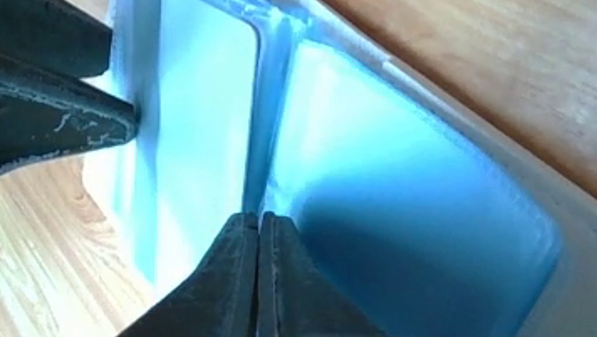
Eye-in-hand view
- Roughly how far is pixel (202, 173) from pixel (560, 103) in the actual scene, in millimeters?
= 83
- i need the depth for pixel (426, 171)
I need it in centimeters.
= 11.8
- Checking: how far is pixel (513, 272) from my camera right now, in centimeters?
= 10.8
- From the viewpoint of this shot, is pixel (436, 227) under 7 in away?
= Yes.
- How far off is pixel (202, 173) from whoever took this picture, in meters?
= 0.162
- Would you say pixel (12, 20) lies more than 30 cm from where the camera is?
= No.
